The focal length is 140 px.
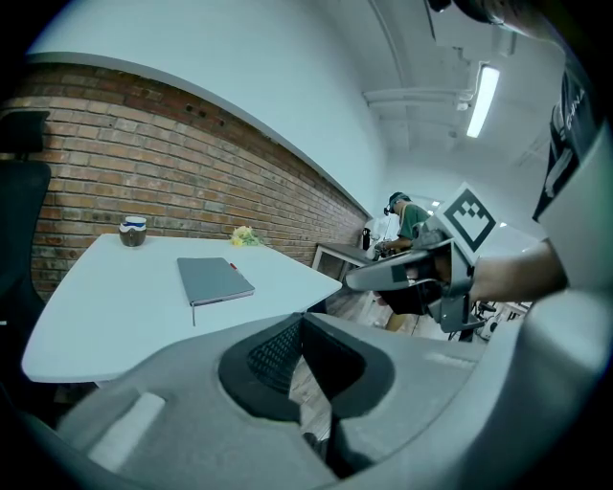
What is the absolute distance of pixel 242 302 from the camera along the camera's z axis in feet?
0.975

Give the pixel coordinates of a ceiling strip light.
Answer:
(484, 87)

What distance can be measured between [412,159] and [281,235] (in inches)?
127.64

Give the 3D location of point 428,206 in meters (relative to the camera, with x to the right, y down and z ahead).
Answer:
(2.721, -0.782, 2.515)

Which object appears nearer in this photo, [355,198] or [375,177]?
[355,198]

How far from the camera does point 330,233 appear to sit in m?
1.893

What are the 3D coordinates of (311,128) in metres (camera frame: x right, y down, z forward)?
(0.066, -0.855, 0.924)

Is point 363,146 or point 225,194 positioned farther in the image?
point 363,146

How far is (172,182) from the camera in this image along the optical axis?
20.95 inches

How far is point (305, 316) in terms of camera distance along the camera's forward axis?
99mm

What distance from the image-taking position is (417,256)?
132 mm

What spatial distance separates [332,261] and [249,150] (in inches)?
73.29

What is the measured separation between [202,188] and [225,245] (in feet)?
1.133

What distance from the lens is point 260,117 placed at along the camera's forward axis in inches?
24.61

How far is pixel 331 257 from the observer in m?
2.130

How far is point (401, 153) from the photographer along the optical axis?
2.505 meters

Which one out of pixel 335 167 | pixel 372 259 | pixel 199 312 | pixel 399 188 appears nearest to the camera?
pixel 199 312

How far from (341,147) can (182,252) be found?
5.044ft
